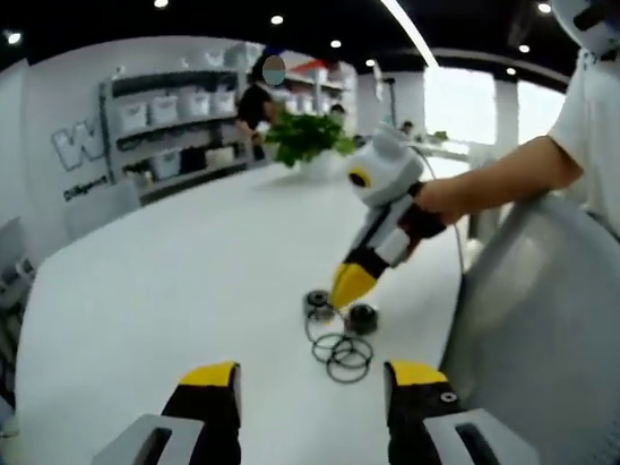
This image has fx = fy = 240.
Operator: How far is the spot at 458,268 from me, looking through this camera, in m? Digits only.
Robot: 0.36
Operator: the depth at the spot at 304,428, in m? Digits only.
Robot: 0.16
Operator: depth from camera for the spot at 291,158
I need it in m. Digits only.
Robot: 0.94
Operator: How far is the spot at 493,358 from where the picture was taken, in m? Digits only.
Robot: 0.18
Operator: How far from the camera would you say the spot at 299,106 is, in m? Digits only.
Robot: 3.25
Operator: In this picture, how far from the camera is the spot at 111,251, in m? Digits only.
Robot: 0.51
Operator: Checking: how far is the spot at 493,358 from the spot at 412,349, in m? Digits only.
Robot: 0.10
Operator: How far is it from the spot at 458,268 over to the spot at 111,251, in m? Digits only.
Robot: 0.84
